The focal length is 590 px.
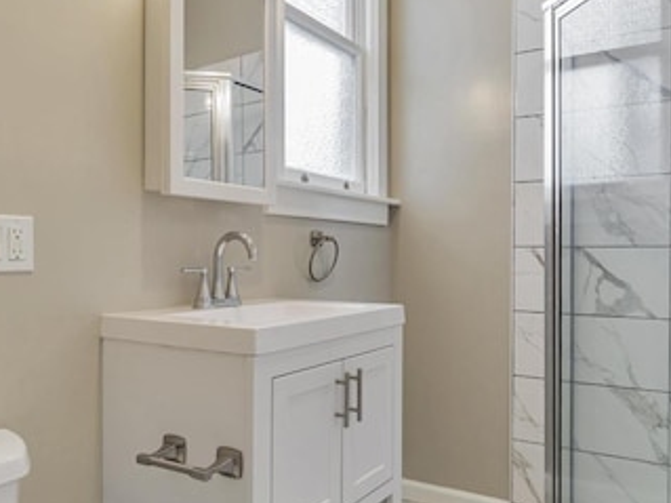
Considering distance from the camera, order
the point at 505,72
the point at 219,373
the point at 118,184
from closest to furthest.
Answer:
the point at 219,373
the point at 118,184
the point at 505,72

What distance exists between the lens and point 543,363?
215 centimetres

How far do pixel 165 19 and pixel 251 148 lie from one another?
16.5 inches

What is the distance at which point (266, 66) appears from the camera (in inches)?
72.1

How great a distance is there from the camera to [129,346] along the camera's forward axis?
137 cm

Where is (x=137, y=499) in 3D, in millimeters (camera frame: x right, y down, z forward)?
(-435, 553, 1346)

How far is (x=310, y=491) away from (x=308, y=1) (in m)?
1.86

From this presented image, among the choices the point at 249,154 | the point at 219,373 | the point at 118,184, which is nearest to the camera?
the point at 219,373

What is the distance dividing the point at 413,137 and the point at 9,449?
196 cm

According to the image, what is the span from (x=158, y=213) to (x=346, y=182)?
105 cm

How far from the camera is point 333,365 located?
4.54 ft

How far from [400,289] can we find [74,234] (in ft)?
5.11

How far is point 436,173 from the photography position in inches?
99.8

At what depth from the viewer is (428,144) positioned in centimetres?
256

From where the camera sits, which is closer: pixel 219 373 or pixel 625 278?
pixel 219 373

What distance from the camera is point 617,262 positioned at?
188 cm

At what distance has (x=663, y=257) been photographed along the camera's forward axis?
5.52 feet

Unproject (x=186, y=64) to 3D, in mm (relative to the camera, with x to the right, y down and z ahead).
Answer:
(-375, -478, 1541)

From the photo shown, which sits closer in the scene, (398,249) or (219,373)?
(219,373)

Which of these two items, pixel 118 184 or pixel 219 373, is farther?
pixel 118 184

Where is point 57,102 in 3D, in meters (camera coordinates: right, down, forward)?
(-0.60, -0.33, 1.34)

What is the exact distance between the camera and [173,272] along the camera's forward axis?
1615 millimetres

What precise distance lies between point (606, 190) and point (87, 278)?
1.57m
